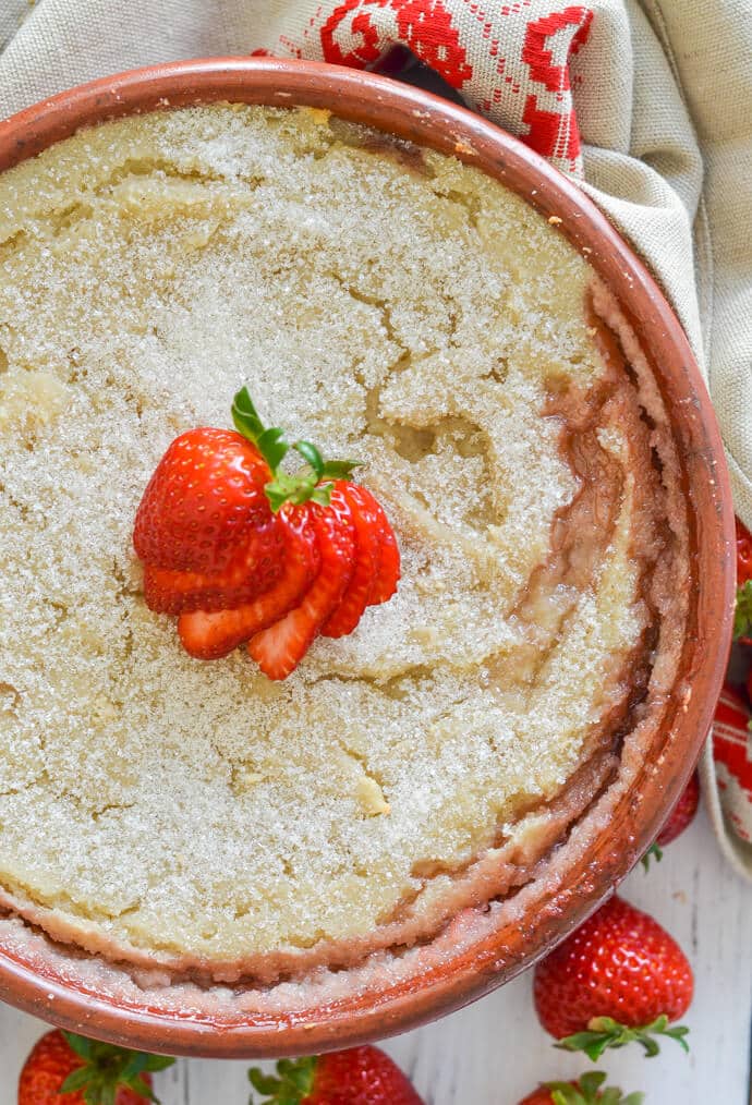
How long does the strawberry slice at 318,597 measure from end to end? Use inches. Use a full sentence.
At full length, the strawberry slice at 318,597 measures close to 1.7 inches.

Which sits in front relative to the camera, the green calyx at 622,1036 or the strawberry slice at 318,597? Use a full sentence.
When the green calyx at 622,1036 and the strawberry slice at 318,597 are compared by distance to the camera, the closer is the strawberry slice.

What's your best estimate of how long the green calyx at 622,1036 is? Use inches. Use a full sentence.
Lengthwise, the green calyx at 622,1036 comes in at around 1.3 inches.

